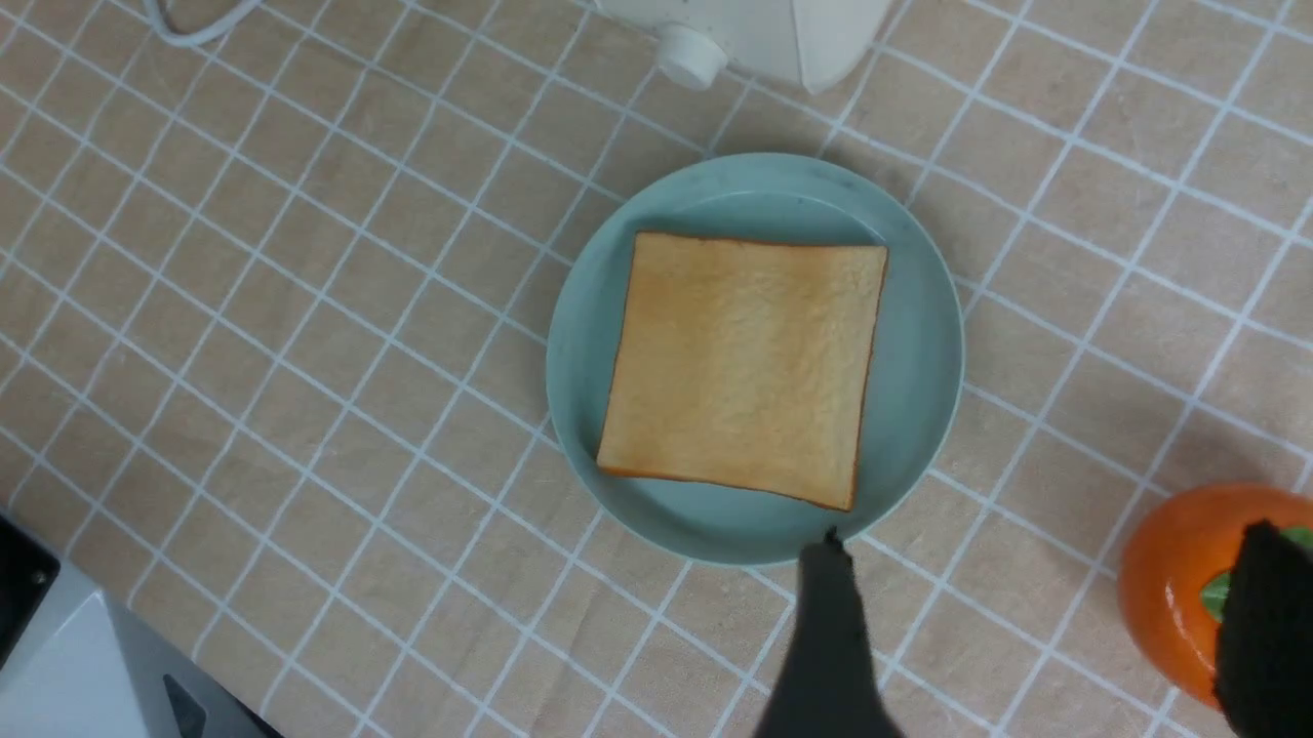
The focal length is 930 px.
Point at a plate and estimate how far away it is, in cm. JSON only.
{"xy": [786, 198], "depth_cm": 43.2}
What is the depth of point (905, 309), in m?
0.412
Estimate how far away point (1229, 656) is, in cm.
10.8
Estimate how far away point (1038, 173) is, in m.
0.416
